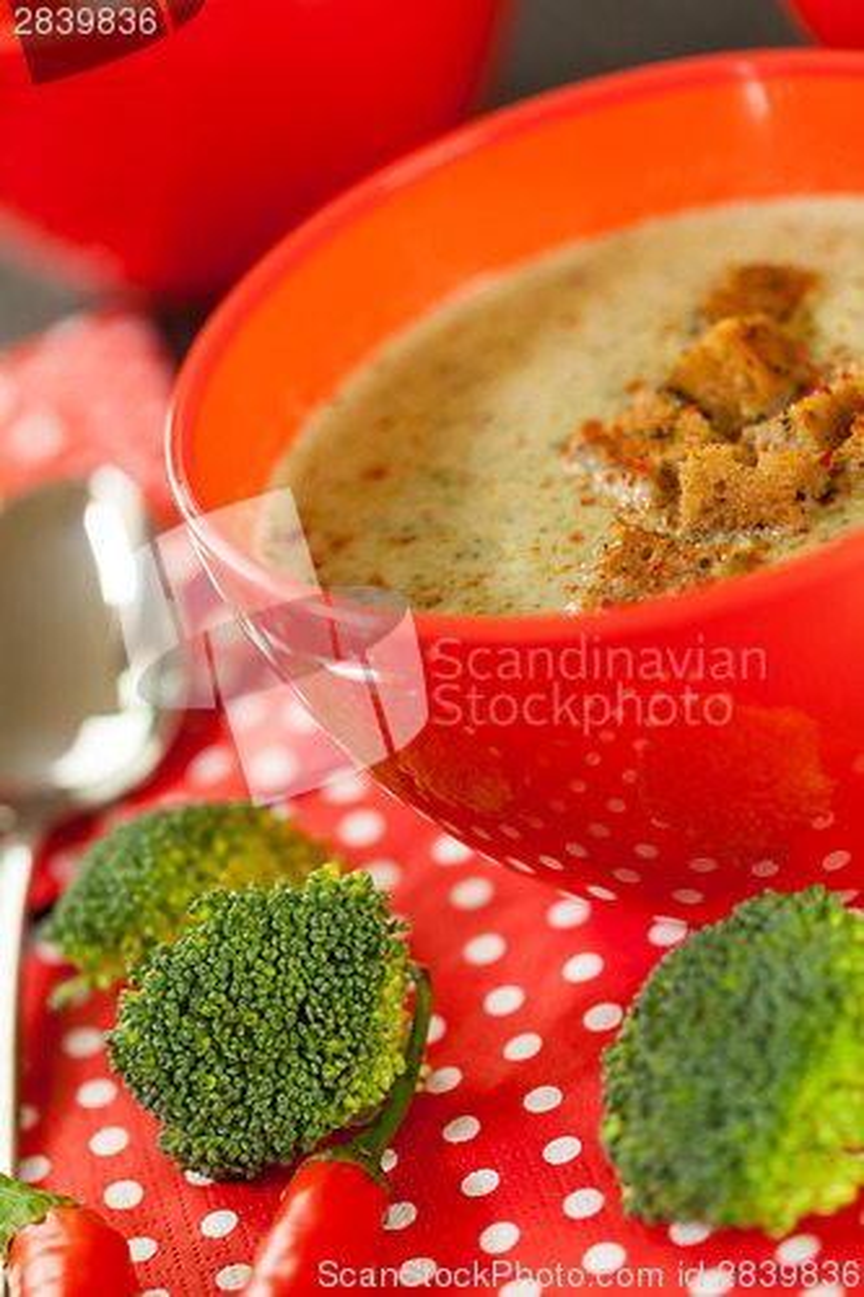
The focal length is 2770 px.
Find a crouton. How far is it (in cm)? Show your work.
Location: (644, 439)
Opposite edges: (566, 455), (712, 429)
Size in the image = √((712 − 566)² + (455 − 429)²) = 148 px
Physical size ≈ 2.2 cm
Distance from the camera = focal length × physical size / size in the image = 2770 × 2.2 / 148 = 41.2 cm
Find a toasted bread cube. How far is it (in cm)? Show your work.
Location: (748, 491)
Opposite edges: (681, 496), (828, 483)
Size in the image = √((828 − 681)² + (496 − 483)²) = 148 px
Physical size ≈ 2.0 cm
Distance from the camera = focal length × physical size / size in the image = 2770 × 2.0 / 148 = 37.4 cm
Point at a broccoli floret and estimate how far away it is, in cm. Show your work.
Location: (268, 1023)
Opposite edges: (159, 1147), (387, 898)
Size in the image = √((387 − 159)² + (1147 − 898)²) = 338 px
Physical size ≈ 4.6 cm
Distance from the camera = focal length × physical size / size in the image = 2770 × 4.6 / 338 = 37.7 cm
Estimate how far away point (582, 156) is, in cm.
47.7
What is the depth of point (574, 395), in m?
0.443
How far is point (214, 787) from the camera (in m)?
0.460
